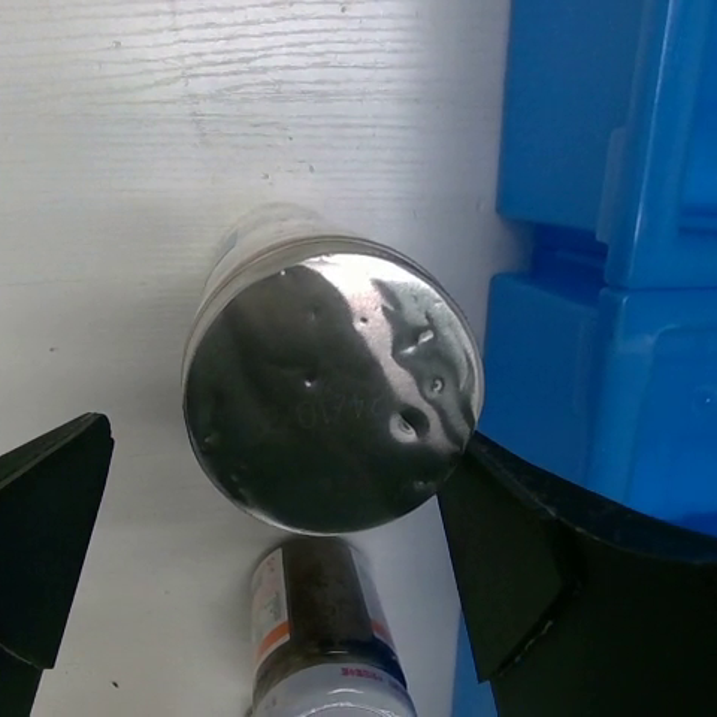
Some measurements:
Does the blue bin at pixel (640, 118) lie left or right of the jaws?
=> right
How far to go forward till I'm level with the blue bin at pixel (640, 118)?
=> 0.05 meters from the fingertips.
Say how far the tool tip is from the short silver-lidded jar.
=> It measures 0.05 meters.
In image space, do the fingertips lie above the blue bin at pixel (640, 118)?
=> No.
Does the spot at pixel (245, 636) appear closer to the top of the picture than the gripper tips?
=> No.
